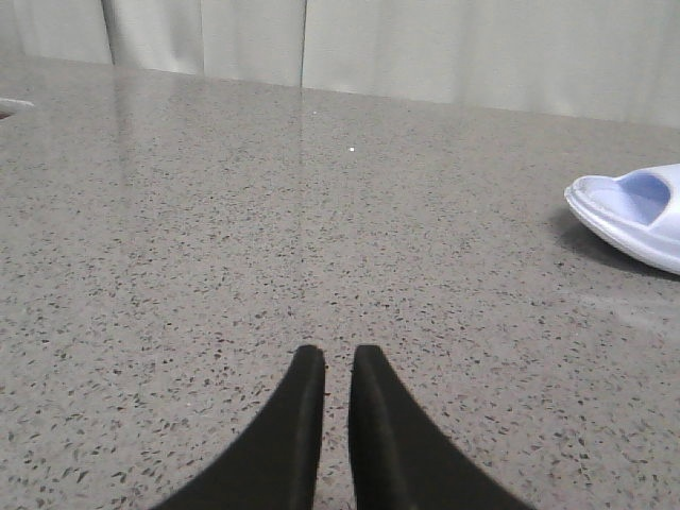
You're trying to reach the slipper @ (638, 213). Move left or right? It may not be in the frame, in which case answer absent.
right

